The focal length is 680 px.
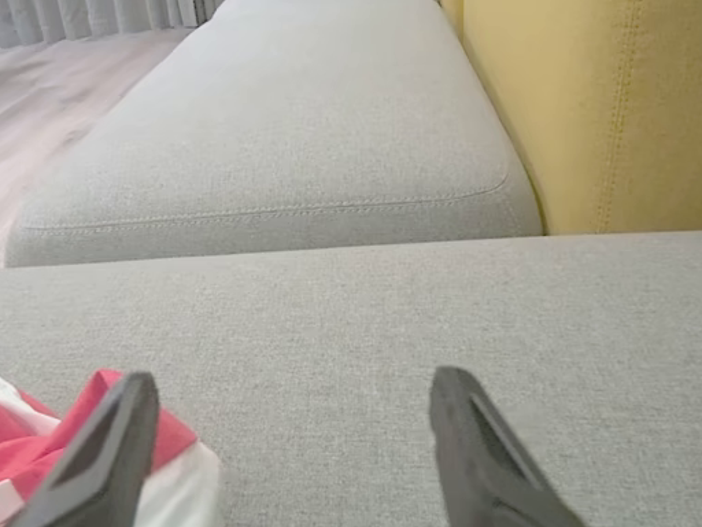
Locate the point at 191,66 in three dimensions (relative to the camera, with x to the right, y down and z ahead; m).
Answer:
(-0.255, -0.311, 1.089)

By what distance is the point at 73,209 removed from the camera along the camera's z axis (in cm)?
69.2

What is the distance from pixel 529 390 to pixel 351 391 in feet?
0.28

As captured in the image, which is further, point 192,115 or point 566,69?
point 192,115

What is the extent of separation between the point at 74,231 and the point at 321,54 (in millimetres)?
535

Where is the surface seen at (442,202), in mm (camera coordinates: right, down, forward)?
(85, -57, 666)

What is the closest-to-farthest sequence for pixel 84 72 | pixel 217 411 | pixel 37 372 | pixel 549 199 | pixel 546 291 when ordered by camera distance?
pixel 217 411
pixel 37 372
pixel 546 291
pixel 549 199
pixel 84 72

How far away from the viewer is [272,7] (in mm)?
1508

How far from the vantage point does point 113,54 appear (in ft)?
10.82

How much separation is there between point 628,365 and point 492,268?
124 millimetres

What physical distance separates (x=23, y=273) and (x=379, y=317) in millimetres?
298

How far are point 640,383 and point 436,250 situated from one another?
0.608 ft

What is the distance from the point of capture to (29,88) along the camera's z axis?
2.84 m

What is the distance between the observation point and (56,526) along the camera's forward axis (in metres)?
0.07

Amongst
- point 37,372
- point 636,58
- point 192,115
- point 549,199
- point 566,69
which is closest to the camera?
point 37,372

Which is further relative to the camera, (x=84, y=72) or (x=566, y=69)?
(x=84, y=72)

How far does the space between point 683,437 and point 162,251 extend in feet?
1.67

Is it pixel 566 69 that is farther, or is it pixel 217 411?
pixel 566 69

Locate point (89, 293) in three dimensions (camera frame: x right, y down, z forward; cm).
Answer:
(-18.3, 2.0, 45.8)

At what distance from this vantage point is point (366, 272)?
17.75 inches

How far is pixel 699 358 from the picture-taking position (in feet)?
1.12

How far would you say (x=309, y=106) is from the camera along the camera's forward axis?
820 millimetres

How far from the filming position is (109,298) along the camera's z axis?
0.45 meters
